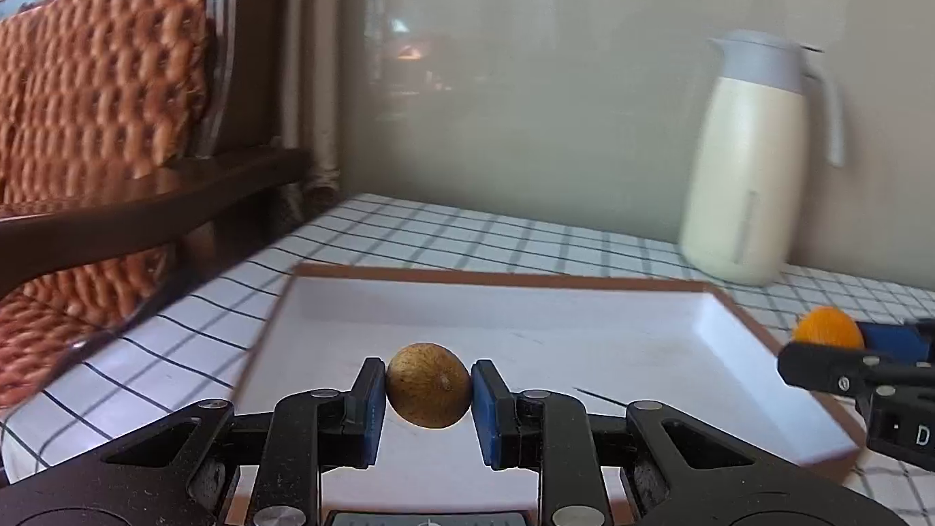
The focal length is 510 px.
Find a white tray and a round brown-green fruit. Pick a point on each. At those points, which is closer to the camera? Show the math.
White tray: at (677, 345), depth ≈ 36.7 cm
Round brown-green fruit: at (428, 385), depth ≈ 13.2 cm
Comparison: 13.2 < 36.7
Closer: round brown-green fruit
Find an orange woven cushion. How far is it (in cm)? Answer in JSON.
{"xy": [19, 343], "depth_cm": 53.5}
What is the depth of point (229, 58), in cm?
56.5
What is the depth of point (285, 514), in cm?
6.2
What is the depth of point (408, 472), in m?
0.245
